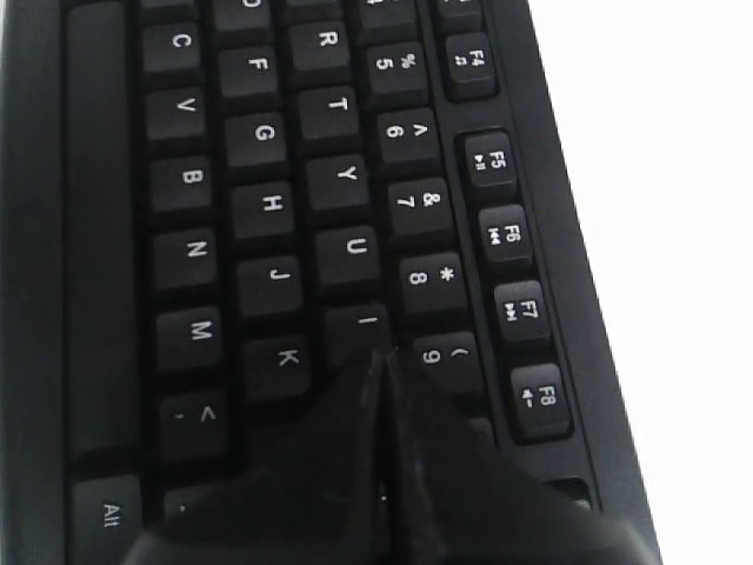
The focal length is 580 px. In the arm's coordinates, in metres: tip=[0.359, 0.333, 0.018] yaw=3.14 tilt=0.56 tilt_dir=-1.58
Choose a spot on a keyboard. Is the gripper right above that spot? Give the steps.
Keyboard: pixel (260, 212)
Spot straight below the gripper: (381, 419)
Gap right in the image ≈ -0.029 m
Gap up in the image ≈ 0.048 m
Image right, in the arm's axes = (cos(yaw), sin(yaw)) = (cos(3.14), sin(3.14)) = (-1.000, 0.002)
Image up, in the arm's axes = (-sin(yaw), cos(yaw)) = (-0.002, -1.000)
Move = gap right * image right + gap up * image up = -0.029 * (-1.000, 0.002) + 0.048 * (-0.002, -1.000) = (0.029, -0.048) m
Target = tip + move = (0.359, 0.333) + (0.029, -0.048) = (0.388, 0.285) m
Distance to move = sqrt(0.029^2 + (-0.048)^2) = 0.056 m
Lined up (within 0.02 m)? 0.056 >= 0.02, so no
